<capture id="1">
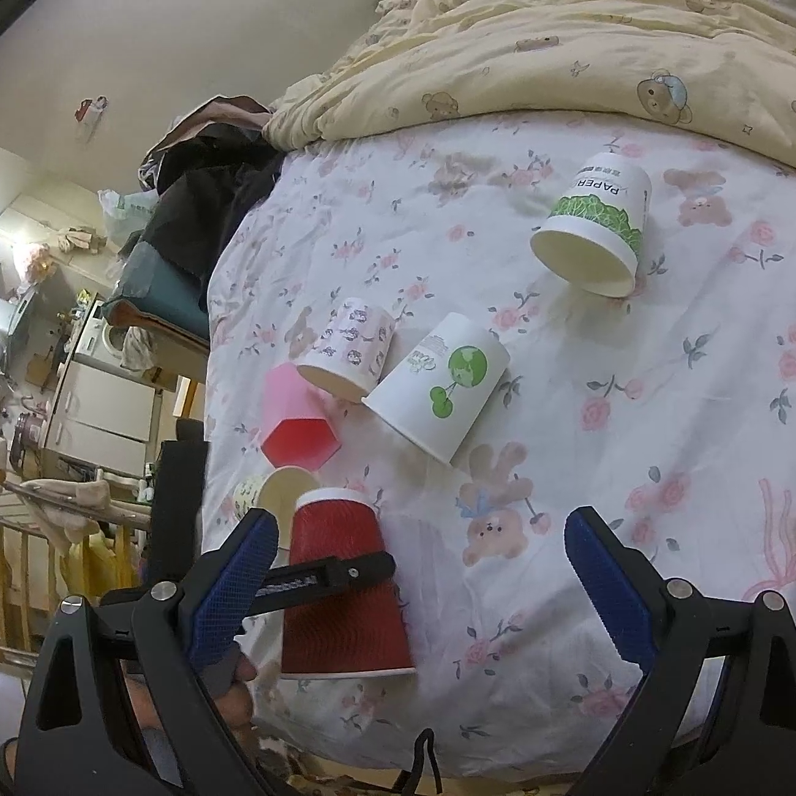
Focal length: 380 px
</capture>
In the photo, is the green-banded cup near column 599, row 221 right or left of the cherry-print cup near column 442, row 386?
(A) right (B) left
(A)
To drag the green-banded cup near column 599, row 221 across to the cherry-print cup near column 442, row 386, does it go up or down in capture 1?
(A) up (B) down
(B)
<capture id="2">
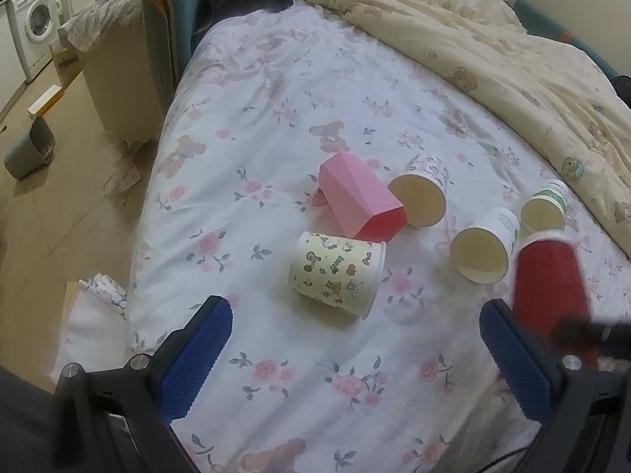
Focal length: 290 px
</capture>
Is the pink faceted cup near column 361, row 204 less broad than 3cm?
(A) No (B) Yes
(A)
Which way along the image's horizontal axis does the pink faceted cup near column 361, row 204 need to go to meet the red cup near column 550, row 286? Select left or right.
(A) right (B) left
(A)
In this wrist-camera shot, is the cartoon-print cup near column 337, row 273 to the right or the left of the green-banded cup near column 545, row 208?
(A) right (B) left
(B)
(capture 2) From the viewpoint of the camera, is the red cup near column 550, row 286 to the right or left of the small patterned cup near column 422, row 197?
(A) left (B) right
(B)
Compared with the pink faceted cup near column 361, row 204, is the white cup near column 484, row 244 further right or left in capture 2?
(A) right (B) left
(A)
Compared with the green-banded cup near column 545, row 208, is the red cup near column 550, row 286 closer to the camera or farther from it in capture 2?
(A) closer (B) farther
(A)
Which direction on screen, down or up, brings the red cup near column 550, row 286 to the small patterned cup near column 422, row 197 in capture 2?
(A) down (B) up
(B)
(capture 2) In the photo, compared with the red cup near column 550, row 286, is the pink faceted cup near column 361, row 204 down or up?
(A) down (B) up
(B)
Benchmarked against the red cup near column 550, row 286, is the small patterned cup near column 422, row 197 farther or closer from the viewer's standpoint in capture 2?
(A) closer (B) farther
(B)
